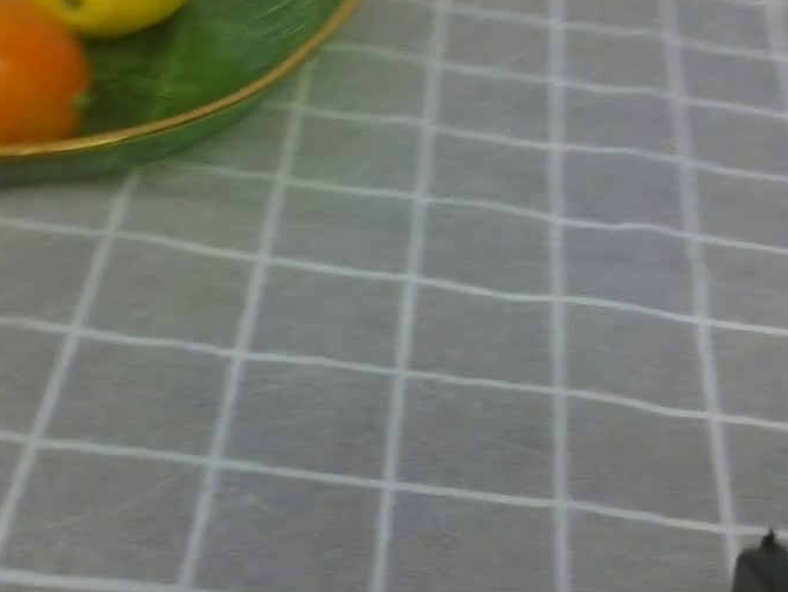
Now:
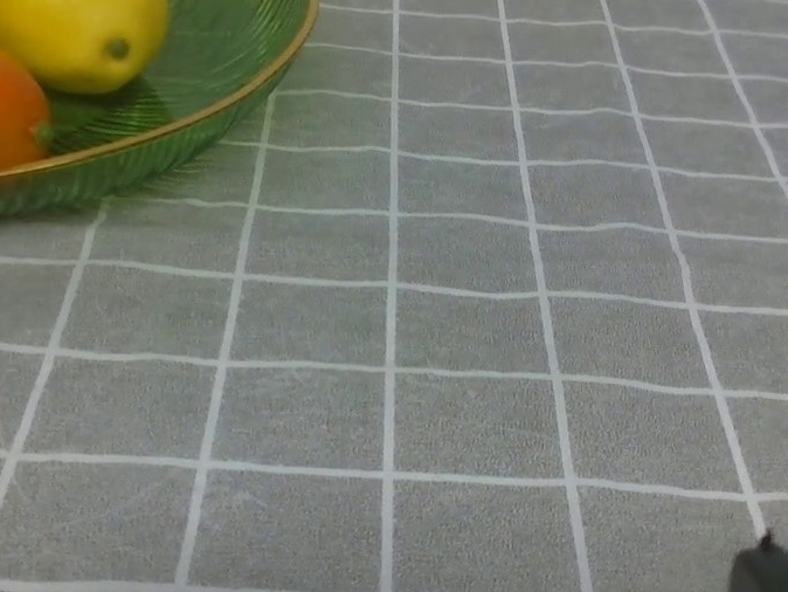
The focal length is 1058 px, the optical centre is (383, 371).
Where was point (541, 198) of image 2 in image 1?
[570, 189]
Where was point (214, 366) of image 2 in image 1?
[230, 357]
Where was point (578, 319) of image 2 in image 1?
[588, 329]
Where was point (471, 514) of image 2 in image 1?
[463, 532]
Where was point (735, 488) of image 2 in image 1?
[716, 519]
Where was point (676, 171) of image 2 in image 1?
[708, 166]
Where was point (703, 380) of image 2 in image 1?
[701, 403]
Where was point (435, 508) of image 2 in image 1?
[429, 522]
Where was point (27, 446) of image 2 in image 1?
[46, 432]
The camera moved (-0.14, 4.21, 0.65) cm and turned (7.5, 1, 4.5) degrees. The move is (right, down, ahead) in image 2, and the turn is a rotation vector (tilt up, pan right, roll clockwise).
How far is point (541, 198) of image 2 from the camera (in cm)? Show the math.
Same point in image 1: (570, 189)
Lens distortion: small
Without the rotation = (570, 189) rotated by (-7.5, -1, -4.5) degrees = (539, 316)
Parallax in y = 316 - 198 = 118 px
Pixels from centre = 316 - 371 = -55 px
Depth = (focal length * move down - pixels from centre * move ahead) / parallax = (1058 * 4.21 - (-55) * 0.65) / 118 = (4454.18 - (-35.75)) / 118 = 4489.93 / 118 = 38.1 cm
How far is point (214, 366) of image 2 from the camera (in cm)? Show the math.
Same point in image 1: (230, 357)
Lens distortion: small
Without the rotation = (230, 357) rotated by (-7.5, -1, -4.5) degrees = (215, 509)
Parallax in y = 509 - 366 = 143 px
Pixels from centre = 509 - 371 = 138 px
Depth = (focal length * move down - pixels from centre * move ahead) / parallax = (1058 * 4.21 - 138 * 0.65) / 143 = (4454.18 - 89.7) / 143 = 4364.48 / 143 = 30.5 cm
